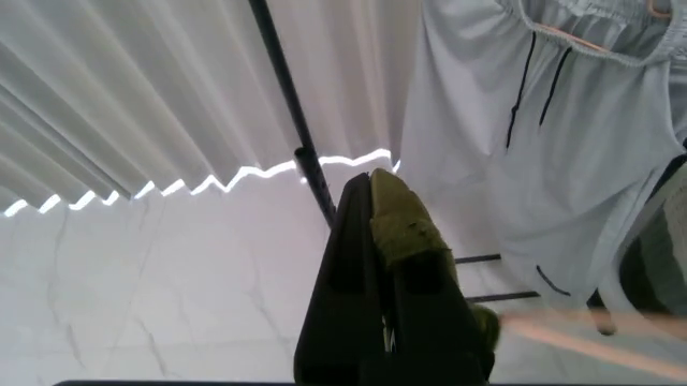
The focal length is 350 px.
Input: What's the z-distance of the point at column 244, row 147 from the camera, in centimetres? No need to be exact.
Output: I'd estimate 154cm.
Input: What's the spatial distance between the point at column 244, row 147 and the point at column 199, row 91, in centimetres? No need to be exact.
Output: Approximately 32cm.
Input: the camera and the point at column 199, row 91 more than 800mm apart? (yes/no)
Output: Yes
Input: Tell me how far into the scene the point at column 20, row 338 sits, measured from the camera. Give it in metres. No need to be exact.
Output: It's about 1.38m away.
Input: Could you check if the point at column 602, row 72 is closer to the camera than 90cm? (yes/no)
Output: Yes
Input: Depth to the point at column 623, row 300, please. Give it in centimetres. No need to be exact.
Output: 108cm.
